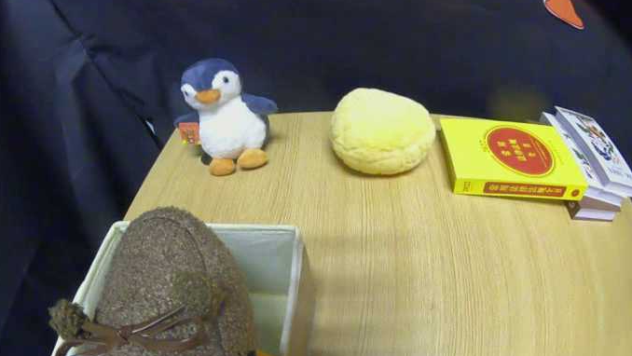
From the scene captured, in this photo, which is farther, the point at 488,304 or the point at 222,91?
the point at 222,91

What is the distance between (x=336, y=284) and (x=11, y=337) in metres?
0.767

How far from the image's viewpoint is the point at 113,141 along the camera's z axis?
2.611ft

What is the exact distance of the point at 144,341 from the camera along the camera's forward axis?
0.092 meters

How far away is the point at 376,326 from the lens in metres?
0.316

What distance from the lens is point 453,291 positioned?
34.2 cm

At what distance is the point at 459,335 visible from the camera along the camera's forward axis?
0.967 ft

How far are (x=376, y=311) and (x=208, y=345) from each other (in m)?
0.281

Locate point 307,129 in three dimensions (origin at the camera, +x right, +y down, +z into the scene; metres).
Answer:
(-0.015, -0.116, 0.625)

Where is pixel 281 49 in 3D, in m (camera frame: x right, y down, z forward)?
(-0.062, -0.348, 0.662)

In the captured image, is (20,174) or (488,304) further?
(20,174)

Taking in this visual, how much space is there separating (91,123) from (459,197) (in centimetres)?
94.1

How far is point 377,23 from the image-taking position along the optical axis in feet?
1.867

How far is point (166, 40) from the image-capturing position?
67.8cm

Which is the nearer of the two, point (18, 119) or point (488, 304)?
point (488, 304)

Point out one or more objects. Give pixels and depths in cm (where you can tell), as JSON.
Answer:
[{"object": "yellow book", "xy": [512, 158]}, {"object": "plush penguin", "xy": [227, 116], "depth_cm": 50.0}, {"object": "open storage box", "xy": [288, 266]}, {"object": "table", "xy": [456, 312], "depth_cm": 32.0}, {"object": "fuzzy brown shoe", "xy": [167, 312], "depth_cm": 10.6}, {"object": "round pale yellow cushion", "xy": [382, 130], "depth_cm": 44.0}]

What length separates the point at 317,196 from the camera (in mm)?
485

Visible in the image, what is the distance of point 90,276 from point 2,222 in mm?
572
